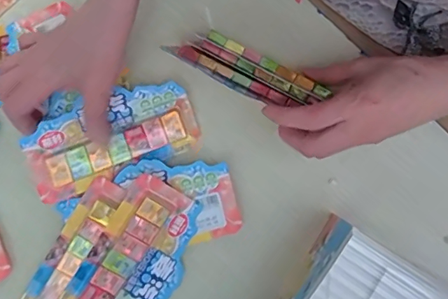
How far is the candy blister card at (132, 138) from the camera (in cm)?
40.3
